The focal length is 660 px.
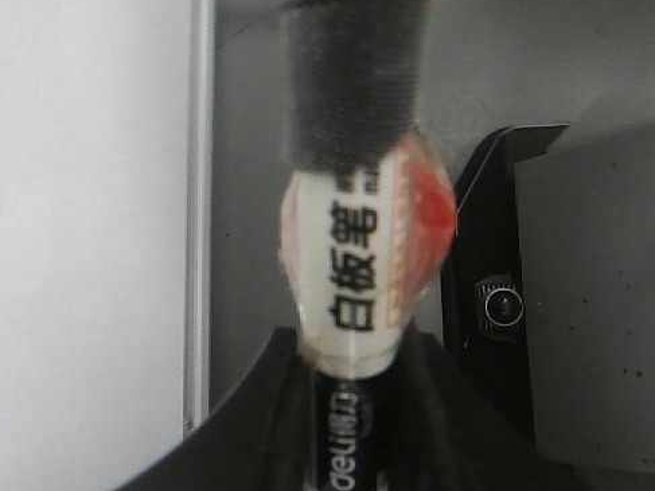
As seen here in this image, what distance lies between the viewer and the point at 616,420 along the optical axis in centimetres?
63.1

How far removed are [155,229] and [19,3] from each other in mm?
128

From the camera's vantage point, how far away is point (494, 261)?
897 mm

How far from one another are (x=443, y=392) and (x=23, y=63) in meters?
0.292

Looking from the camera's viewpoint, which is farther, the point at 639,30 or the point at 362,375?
the point at 639,30

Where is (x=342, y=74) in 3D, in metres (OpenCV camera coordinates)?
(0.002, -0.021, 0.080)

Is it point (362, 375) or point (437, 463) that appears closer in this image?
point (437, 463)

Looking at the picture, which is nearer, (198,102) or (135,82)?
(135,82)

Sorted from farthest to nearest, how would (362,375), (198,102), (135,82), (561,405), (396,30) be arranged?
(561,405) > (198,102) > (135,82) > (362,375) > (396,30)

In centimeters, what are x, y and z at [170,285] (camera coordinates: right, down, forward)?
(-8.8, 2.3, 37.7)

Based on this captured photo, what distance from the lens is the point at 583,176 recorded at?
686mm

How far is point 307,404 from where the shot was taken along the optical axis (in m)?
0.108

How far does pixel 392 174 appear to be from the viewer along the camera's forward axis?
0.088 m

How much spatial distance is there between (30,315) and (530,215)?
0.646 meters

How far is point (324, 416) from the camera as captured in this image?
0.108m

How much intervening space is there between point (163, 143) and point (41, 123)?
7.3 centimetres

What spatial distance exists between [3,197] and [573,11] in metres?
1.079

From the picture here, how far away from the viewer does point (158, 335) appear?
36.8cm

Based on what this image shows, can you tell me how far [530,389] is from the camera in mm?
831

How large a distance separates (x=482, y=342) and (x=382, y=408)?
32.63 inches

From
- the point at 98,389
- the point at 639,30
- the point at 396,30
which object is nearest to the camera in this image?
the point at 396,30

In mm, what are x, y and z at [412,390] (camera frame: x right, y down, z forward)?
(13, 22, 101)

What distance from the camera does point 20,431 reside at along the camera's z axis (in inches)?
11.94
